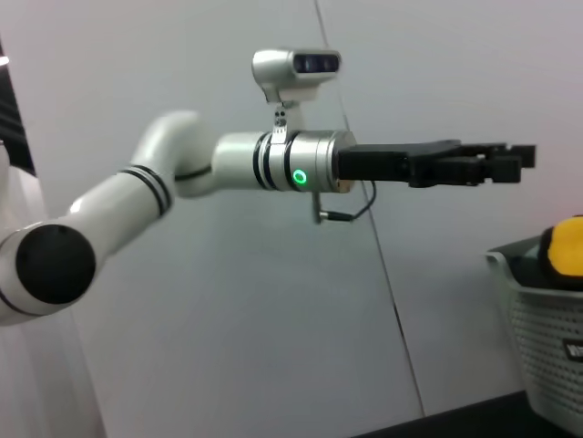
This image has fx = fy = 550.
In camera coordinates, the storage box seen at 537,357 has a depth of 60.1 centimetres.
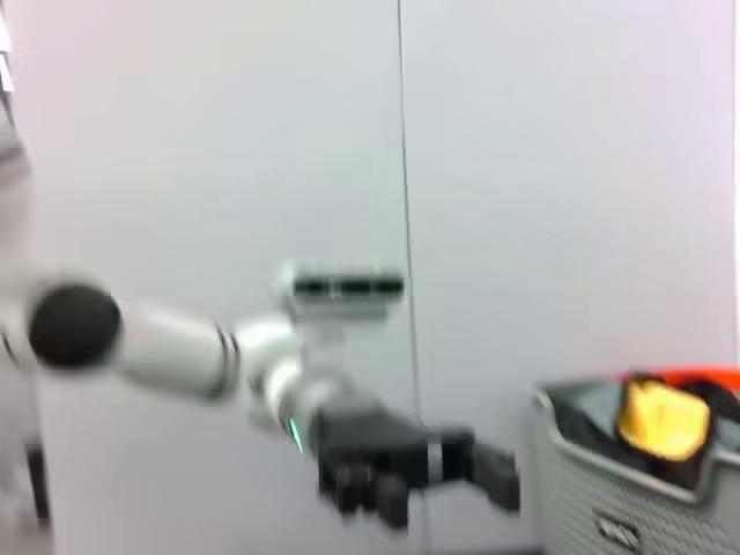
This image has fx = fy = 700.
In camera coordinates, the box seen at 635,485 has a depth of 57.1 centimetres.
